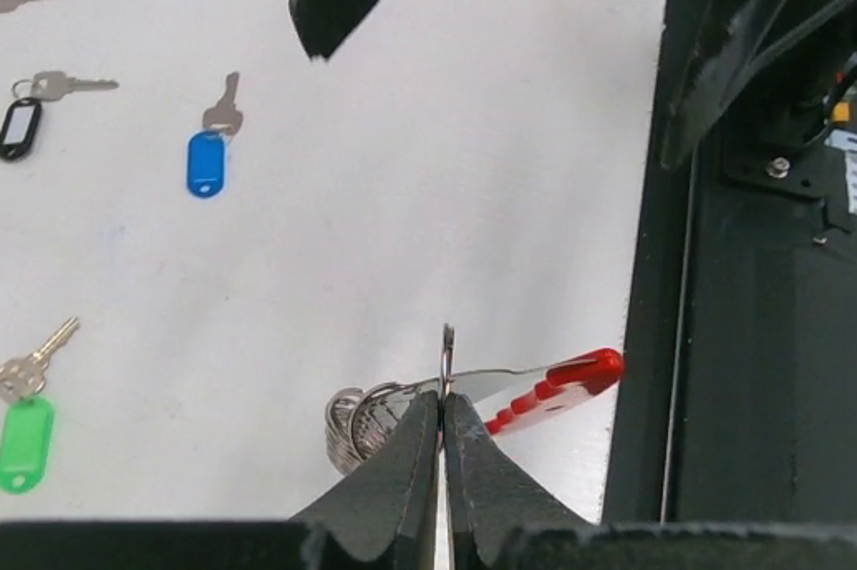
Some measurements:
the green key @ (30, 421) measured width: 2.2 centimetres
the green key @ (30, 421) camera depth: 32.3 centimetres
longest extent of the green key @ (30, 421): 4.7 centimetres
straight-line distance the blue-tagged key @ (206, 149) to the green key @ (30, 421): 18.6 centimetres
